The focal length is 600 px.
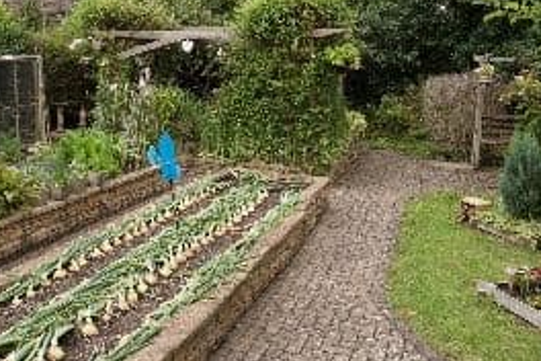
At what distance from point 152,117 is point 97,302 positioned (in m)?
5.84

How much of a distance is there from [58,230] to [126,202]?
1520mm

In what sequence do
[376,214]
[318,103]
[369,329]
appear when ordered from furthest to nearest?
[318,103] > [376,214] > [369,329]

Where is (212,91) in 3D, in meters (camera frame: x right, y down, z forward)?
(-1.38, -2.10, 13.80)

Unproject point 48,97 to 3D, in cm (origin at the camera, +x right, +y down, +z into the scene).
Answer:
(-515, -193, 1353)

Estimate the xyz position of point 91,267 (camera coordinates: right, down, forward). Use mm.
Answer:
(-1681, 798, 5632)

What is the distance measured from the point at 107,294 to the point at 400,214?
5.51 meters

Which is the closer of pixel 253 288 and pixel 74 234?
pixel 253 288

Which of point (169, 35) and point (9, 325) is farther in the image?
point (169, 35)

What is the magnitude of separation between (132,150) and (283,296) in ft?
14.4

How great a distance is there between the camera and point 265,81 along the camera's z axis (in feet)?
35.6

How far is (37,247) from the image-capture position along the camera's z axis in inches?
265

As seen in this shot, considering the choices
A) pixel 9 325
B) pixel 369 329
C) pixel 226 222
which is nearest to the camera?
pixel 9 325

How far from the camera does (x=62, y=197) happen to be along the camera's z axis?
23.8 ft

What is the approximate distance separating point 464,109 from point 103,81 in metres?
7.95

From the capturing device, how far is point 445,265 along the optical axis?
6875 millimetres

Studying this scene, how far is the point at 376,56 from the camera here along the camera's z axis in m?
16.5

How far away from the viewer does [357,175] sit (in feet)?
39.8

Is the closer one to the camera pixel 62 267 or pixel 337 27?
pixel 62 267

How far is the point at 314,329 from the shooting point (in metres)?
5.28

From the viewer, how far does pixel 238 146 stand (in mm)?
11131

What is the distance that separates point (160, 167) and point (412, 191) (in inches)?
179

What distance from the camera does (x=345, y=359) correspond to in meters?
4.75
